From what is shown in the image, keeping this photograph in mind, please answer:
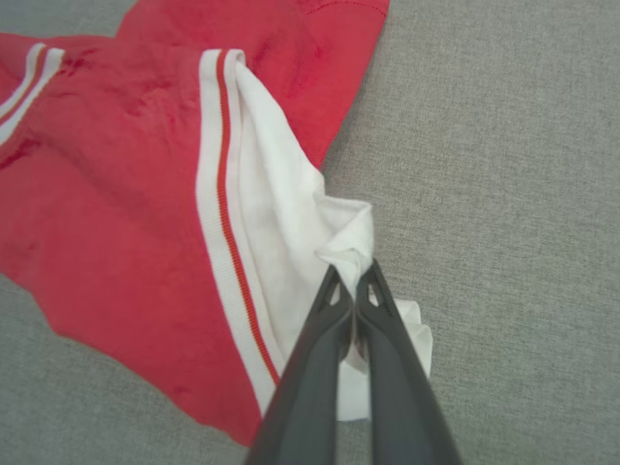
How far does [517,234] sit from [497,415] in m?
0.083

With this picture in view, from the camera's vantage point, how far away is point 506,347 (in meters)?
0.140

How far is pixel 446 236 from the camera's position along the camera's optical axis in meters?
0.156

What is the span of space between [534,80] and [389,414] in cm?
20.5

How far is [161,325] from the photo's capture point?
0.142 meters

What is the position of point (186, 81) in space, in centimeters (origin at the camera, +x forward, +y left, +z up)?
(14.2, 5.1, 6.3)

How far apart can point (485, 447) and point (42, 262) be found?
0.711ft

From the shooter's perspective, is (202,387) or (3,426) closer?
(202,387)

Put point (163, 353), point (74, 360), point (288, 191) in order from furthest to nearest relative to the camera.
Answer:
point (74, 360)
point (163, 353)
point (288, 191)

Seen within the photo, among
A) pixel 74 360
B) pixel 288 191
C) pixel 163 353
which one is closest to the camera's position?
pixel 288 191

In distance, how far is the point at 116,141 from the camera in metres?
0.149

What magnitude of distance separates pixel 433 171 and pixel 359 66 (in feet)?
0.221

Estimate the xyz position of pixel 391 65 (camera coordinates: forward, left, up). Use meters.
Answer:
(0.191, -0.049, 0.099)

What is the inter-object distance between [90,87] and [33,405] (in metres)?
0.160

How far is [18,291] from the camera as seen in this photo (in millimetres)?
187

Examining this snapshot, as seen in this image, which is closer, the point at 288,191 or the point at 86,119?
the point at 288,191

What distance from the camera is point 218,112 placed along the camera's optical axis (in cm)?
13.7

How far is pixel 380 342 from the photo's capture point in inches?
2.81

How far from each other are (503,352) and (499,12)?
0.207 m

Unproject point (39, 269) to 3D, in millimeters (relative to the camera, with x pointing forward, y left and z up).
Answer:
(164, 128, -17)

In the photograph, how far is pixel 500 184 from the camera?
0.160 meters

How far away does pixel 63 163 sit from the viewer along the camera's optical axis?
170 mm
